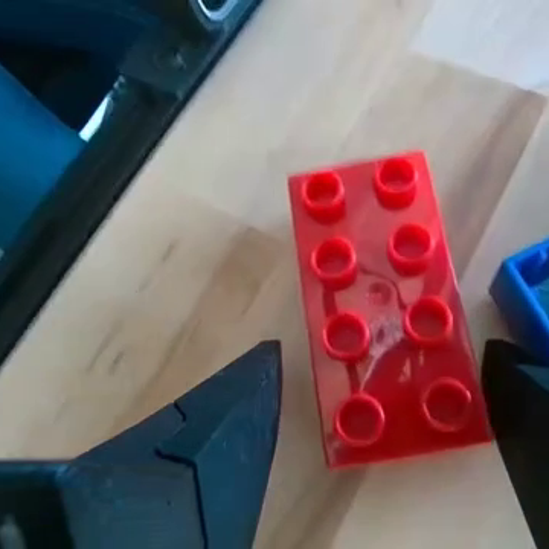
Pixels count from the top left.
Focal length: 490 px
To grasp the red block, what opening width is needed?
3.0 cm.
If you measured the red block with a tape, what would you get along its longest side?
6.2 cm.
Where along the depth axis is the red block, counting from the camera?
9.2 cm.
